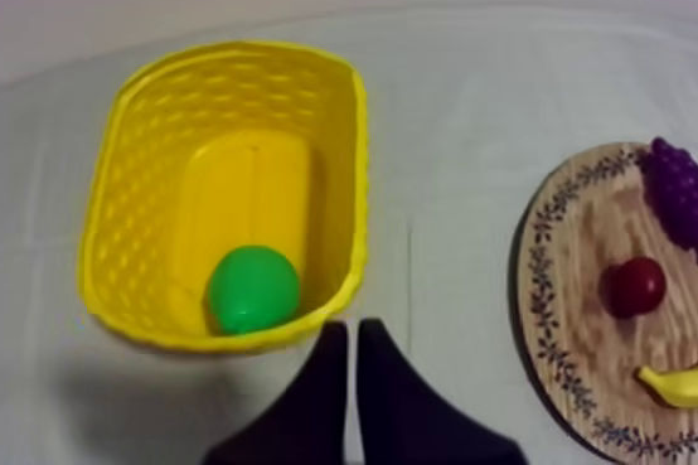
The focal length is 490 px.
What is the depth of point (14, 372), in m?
0.365
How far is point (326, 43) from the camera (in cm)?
50.8
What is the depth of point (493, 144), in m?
0.459
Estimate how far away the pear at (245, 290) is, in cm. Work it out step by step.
Physical size ≈ 7.0 cm
Edge pixels: (207, 290), (299, 290)
Size in pixels = 299 - 207 = 92 px
Depth = focal length × physical size / size in pixels = 490 × 7.0 / 92 = 37.3 cm
